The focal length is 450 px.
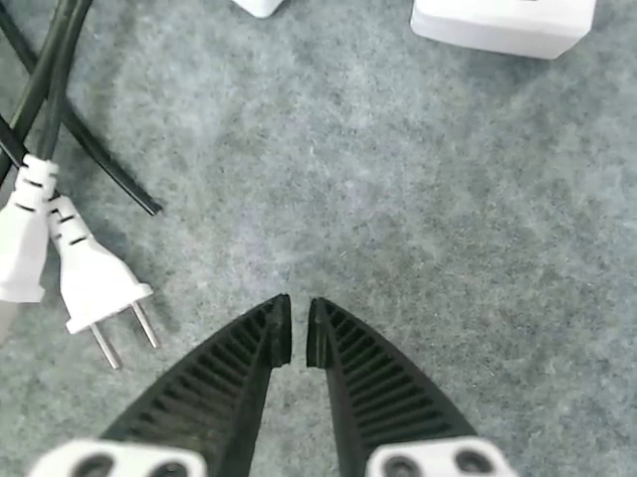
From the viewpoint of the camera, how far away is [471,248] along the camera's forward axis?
15.2 cm

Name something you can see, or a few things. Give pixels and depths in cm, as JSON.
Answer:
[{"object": "white socket block", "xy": [503, 21], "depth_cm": 12.8}, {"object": "white two-prong plug", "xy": [97, 289], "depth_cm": 13.1}]

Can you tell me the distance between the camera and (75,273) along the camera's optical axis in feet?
0.432

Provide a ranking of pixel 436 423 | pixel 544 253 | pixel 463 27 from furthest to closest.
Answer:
pixel 544 253, pixel 463 27, pixel 436 423

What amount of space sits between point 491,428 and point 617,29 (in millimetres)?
144

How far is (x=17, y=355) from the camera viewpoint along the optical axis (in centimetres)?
14.0

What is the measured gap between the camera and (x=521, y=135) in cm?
15.1

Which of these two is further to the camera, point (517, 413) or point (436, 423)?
point (517, 413)

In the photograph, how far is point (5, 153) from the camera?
0.130 m

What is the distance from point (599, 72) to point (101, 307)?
0.177 m

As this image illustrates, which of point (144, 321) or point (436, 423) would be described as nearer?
point (436, 423)

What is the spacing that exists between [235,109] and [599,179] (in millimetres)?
125

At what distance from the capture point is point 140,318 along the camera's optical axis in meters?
0.143

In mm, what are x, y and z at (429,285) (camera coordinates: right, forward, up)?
(34, 151, -16)

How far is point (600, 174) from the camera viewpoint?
155 millimetres

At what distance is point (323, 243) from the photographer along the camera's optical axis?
0.482 feet

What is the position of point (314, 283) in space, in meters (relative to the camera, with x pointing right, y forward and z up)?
(-0.005, 0.147, -0.015)

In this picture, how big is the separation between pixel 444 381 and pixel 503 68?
0.107m
